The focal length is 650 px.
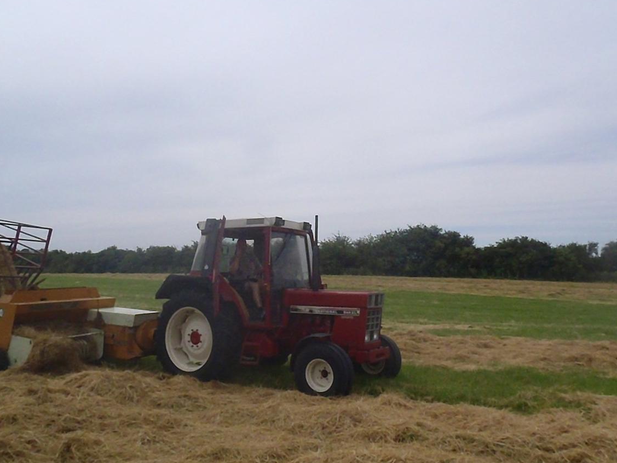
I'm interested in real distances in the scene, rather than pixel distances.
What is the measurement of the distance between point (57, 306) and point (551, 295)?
2430cm

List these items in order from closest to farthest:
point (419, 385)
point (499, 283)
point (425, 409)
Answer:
point (425, 409) → point (419, 385) → point (499, 283)

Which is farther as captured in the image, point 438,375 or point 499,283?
point 499,283

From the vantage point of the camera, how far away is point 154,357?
31.8ft

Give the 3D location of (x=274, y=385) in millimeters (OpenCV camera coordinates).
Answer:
(-419, 1896, 8034)

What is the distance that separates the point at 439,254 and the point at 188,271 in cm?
3967

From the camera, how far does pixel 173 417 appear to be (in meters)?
5.97

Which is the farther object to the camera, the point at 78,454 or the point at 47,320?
the point at 47,320

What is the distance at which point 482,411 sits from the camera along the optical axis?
6.35 meters

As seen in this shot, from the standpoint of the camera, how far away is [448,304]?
2278cm

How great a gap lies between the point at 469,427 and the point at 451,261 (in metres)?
41.6

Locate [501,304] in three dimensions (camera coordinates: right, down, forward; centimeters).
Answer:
(695, 264, 2350)

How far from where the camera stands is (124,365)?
901cm

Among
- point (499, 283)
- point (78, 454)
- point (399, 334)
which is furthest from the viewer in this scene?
point (499, 283)

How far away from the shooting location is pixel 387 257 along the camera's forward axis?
47252mm

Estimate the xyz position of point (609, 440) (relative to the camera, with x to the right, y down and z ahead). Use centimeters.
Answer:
(247, 171, 535)

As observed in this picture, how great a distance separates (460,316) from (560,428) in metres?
12.7

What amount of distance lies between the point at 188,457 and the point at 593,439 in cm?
327

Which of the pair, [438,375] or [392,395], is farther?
[438,375]

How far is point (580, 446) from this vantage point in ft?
17.2

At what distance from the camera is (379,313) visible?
8.12 meters

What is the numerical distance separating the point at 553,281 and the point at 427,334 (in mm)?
30630

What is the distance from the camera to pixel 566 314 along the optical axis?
19.6 metres
